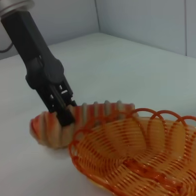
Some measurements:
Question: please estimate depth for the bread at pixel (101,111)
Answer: 404 mm.

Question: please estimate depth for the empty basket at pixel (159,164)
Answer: 336 mm.

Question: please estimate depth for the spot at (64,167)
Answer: 387 mm.

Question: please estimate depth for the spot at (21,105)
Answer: 576 mm.

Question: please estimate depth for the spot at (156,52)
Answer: 726 mm.

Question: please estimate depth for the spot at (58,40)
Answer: 952 mm.

